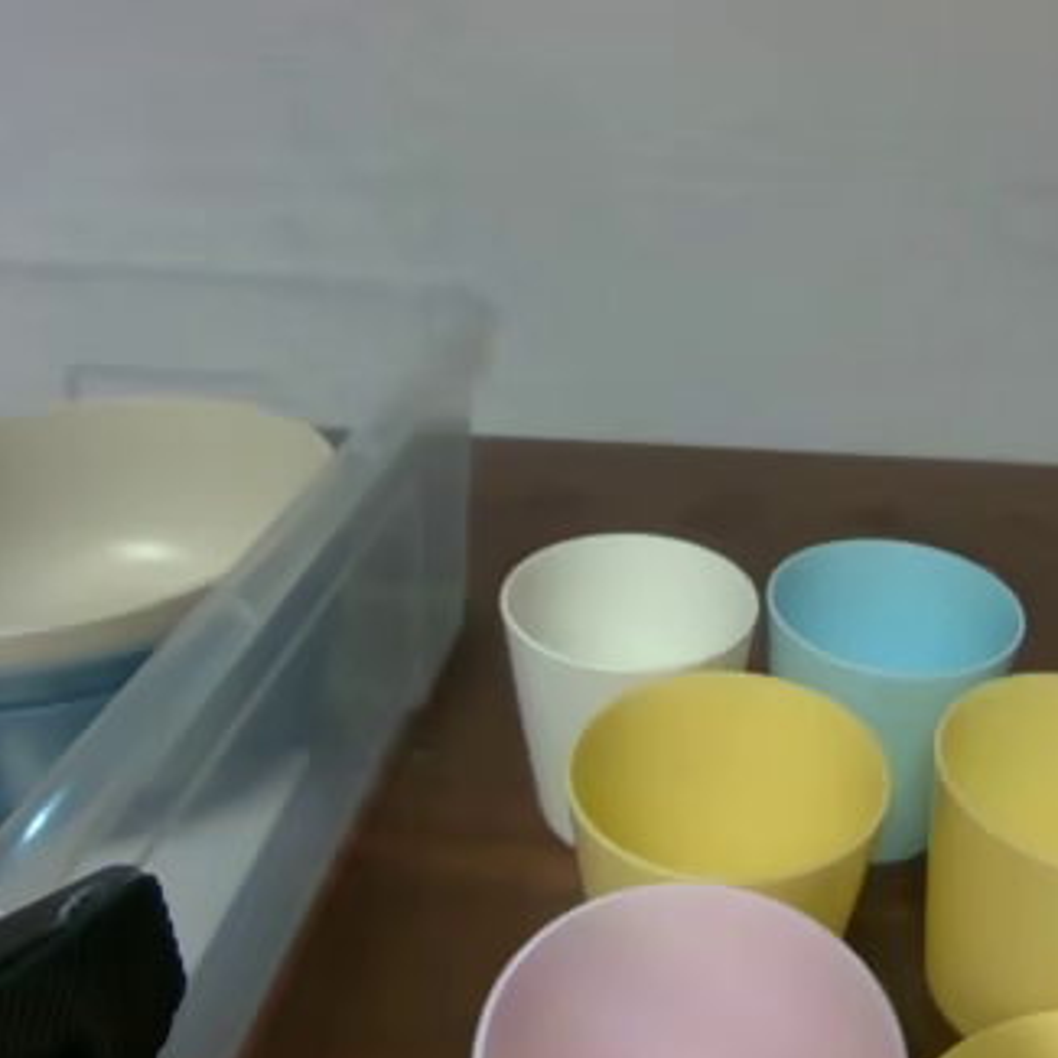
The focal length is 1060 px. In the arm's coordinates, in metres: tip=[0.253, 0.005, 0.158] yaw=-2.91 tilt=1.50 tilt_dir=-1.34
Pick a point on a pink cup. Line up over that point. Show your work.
Pink cup: at (691, 1043)
Spot straight below the gripper: below the picture
Offset right in the picture ≈ 0.003 m
Offset up in the picture ≈ 0.087 m
Picture right, in the arm's axes = (cos(yaw), sin(yaw)) = (cos(-2.91), sin(-2.91)) = (-0.973, -0.230)
Picture up, in the arm's axes = (-sin(yaw), cos(yaw)) = (0.230, -0.973)
Move = offset right × picture right + offset up × picture up = 0.003 × (-0.973, -0.230) + 0.087 × (0.230, -0.973) = (0.017, -0.085) m
Goal = tip + move = (0.253, 0.005) + (0.017, -0.085) = (0.270, -0.080) m
Length of the move = √(0.017² + (-0.085)²) = 0.087 m
Lined up before the move (within 0.02 m)? 0.087 ≥ 0.02, so no
